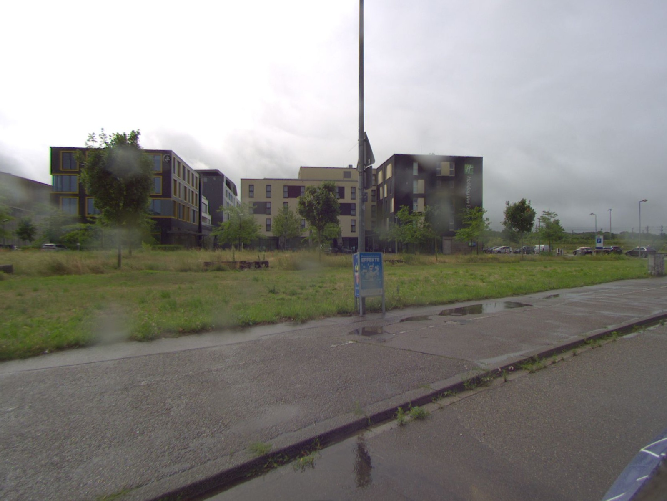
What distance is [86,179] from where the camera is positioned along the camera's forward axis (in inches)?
748

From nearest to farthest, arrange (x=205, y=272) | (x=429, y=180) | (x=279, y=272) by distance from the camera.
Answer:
(x=205, y=272), (x=279, y=272), (x=429, y=180)

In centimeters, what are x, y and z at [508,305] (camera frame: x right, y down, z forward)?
(429, 129, 1030)

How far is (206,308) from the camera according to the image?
8347 mm

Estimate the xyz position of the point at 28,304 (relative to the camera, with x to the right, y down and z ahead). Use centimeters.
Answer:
(-663, 113, 883)

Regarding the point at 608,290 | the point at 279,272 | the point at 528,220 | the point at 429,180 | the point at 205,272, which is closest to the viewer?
the point at 608,290

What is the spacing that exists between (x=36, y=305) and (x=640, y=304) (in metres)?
14.3

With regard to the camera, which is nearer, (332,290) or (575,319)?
(575,319)

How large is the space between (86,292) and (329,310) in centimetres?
748

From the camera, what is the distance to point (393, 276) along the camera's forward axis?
18852 mm

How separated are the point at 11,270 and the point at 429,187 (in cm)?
6137

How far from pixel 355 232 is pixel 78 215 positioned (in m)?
45.4

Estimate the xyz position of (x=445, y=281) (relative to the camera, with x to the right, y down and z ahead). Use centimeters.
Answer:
(421, 113, 1572)

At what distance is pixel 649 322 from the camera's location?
27.4 feet

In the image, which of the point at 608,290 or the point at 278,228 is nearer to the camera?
the point at 608,290

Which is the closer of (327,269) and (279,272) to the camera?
(279,272)

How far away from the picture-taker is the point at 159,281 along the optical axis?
15.0m

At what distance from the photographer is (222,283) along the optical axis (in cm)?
1429

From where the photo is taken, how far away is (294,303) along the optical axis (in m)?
9.11

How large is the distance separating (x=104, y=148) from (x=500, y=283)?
17920 millimetres

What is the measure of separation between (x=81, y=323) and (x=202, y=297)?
3.89 metres

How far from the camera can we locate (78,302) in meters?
9.38

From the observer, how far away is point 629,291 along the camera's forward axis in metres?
13.6
